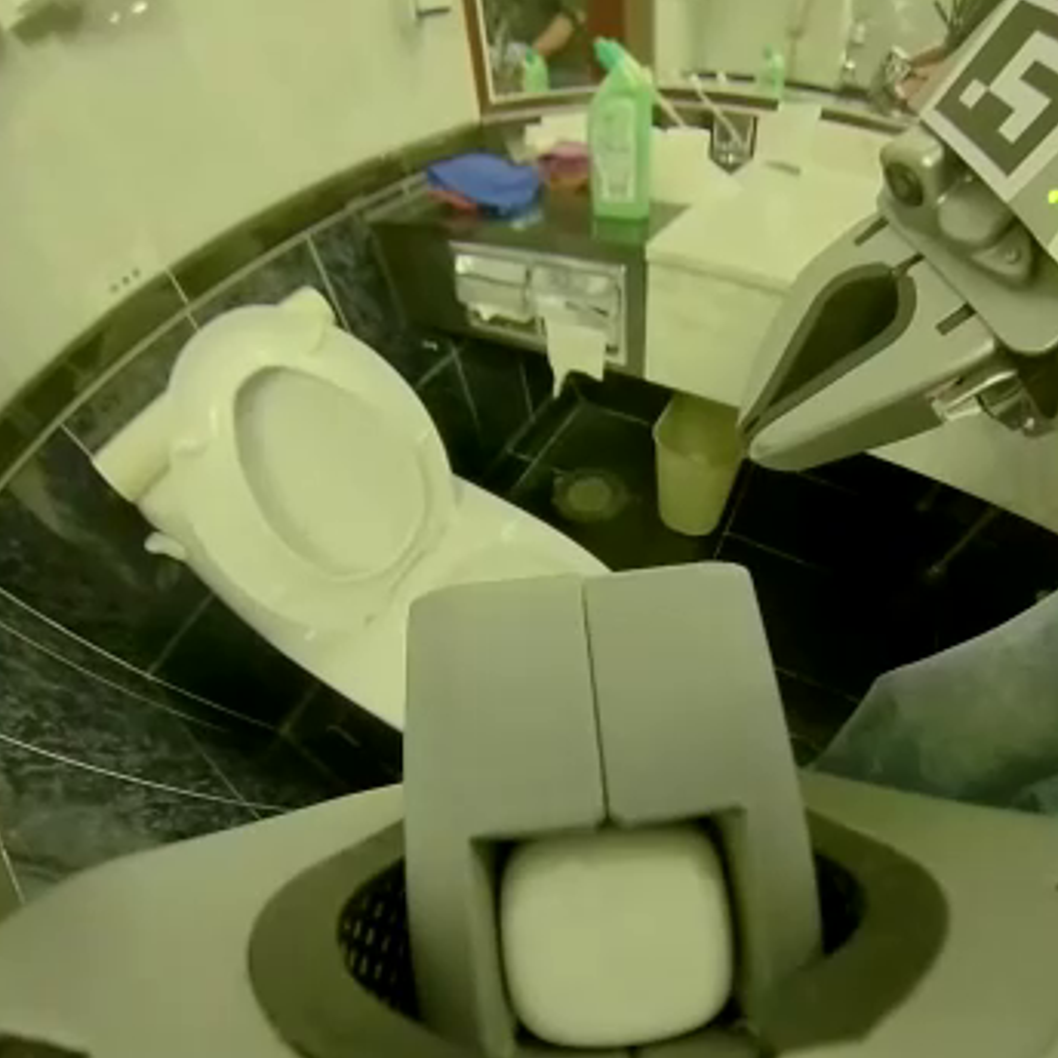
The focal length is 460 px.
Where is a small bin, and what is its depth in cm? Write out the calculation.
Position in the image: (693, 459)
Edges: (655, 454), (734, 480)
Size in the image = sqrt((734 - 655)^2 + (480 - 454)^2) = 83 px
Physical size ≈ 18.3 cm
Distance from the camera = focal length * physical size / size in the image = 460 * 18.3 / 83 = 101.4 cm
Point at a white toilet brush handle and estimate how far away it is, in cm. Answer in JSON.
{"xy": [610, 945], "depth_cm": 5.9}
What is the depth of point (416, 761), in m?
0.072
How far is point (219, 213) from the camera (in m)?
0.464
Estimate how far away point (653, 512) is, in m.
1.286
